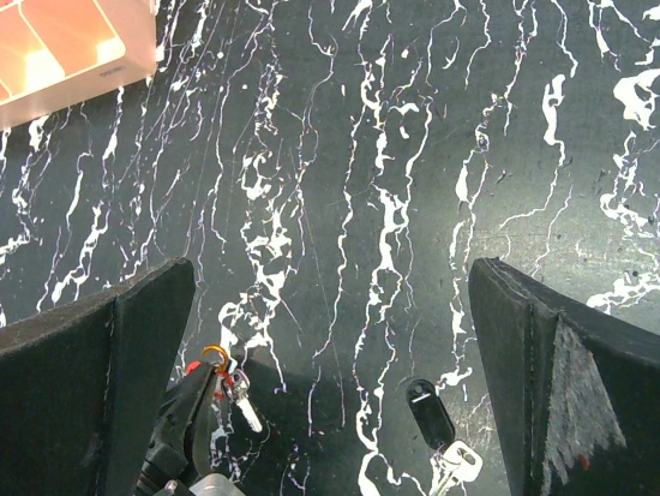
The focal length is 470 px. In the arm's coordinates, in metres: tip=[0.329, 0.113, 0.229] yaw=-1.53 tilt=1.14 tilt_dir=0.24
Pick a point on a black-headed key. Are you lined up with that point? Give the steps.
Black-headed key: at (423, 410)
Going straight down, the gripper lands at: (455, 292)
Gap right in the picture ≈ -0.026 m
Gap up in the picture ≈ -0.082 m
Picture right, in the arm's axes = (cos(yaw), sin(yaw)) = (cos(-1.53), sin(-1.53)) = (0.041, -0.999)
Picture up, in the arm's axes = (-sin(yaw), cos(yaw)) = (0.999, 0.041)
Move = gap right × picture right + gap up × picture up = -0.026 × (0.041, -0.999) + (-0.082) × (0.999, 0.041) = (-0.083, 0.023) m
New position = tip + move = (0.329, 0.113) + (-0.083, 0.023) = (0.246, 0.136) m
Length of the move = √((-0.083)² + 0.023²) = 0.086 m
Lined up (within 0.02 m)? 0.086 ≥ 0.02, so no
